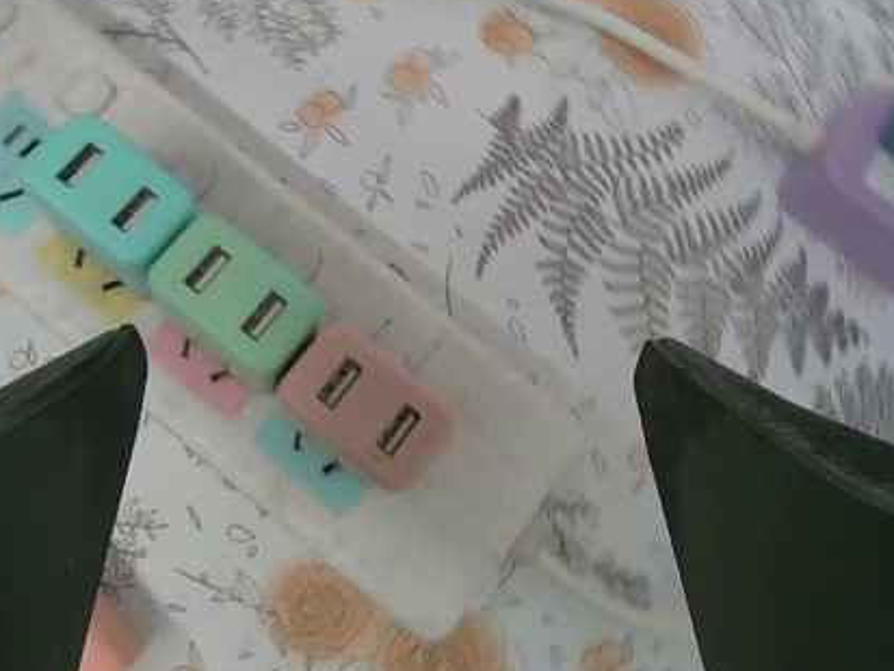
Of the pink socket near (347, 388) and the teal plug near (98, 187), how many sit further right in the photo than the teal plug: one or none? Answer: One
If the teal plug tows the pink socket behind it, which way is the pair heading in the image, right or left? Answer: Left
